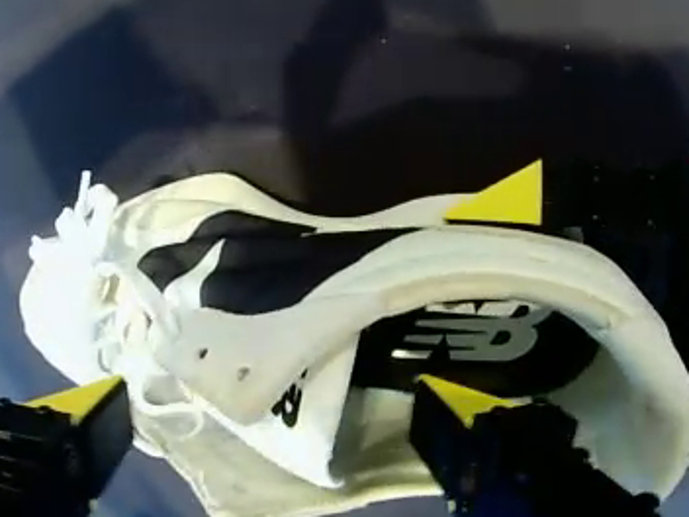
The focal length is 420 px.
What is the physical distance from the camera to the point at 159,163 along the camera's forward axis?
0.19 m

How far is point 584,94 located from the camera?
0.489 ft

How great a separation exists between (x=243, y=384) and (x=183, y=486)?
246 mm

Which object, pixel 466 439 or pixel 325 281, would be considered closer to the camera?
pixel 466 439

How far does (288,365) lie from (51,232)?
0.23 metres

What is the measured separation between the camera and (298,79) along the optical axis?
0.557 feet

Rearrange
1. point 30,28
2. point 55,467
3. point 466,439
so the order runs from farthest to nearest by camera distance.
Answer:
point 30,28 → point 466,439 → point 55,467

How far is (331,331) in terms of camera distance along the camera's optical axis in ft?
0.30

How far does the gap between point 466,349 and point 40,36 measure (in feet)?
0.97

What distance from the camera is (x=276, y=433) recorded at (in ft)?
0.30

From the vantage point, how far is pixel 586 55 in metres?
0.14

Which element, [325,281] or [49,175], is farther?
[49,175]

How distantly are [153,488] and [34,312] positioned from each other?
7.68 inches

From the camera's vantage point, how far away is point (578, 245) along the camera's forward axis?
0.11 m

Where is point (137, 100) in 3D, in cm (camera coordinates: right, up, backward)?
(-10.6, 8.2, -18.5)

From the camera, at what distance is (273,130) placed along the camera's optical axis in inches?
7.02

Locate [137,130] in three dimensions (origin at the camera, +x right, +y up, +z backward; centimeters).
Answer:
(-10.7, 6.7, -19.0)

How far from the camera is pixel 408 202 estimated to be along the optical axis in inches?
6.93

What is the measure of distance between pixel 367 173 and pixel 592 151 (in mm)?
104

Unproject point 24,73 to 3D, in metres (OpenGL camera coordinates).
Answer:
(-0.208, 0.121, -0.192)

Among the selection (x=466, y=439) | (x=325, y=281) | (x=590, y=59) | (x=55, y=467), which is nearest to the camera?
(x=55, y=467)

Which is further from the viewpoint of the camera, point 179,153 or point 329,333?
point 179,153

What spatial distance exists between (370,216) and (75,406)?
0.13 m
